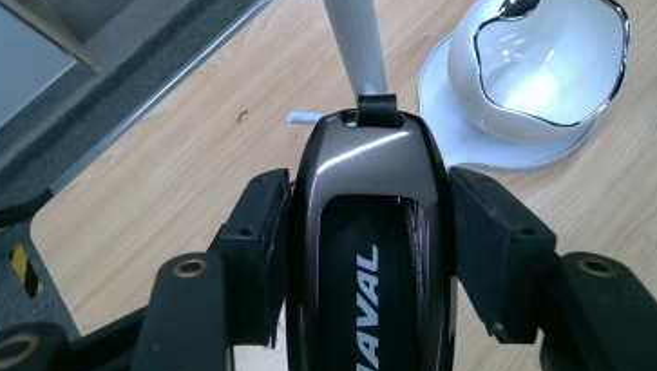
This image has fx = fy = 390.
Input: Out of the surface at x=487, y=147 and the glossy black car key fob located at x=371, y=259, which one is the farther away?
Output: surface at x=487, y=147
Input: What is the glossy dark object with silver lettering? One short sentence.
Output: It is a Haval car key fob.
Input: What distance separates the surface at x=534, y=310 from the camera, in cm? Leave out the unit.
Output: 7.5
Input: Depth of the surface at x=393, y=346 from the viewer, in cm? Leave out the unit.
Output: 9.2
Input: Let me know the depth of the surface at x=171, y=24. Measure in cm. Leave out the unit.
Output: 135.3
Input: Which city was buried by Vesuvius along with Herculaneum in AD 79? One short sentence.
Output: Pompeii was buried along with Herculaneum.
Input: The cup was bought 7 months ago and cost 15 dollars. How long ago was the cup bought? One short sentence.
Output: The cup was bought 7 months ago.
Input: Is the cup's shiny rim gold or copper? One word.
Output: Silver
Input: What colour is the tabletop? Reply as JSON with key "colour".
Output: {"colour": "light brown"}
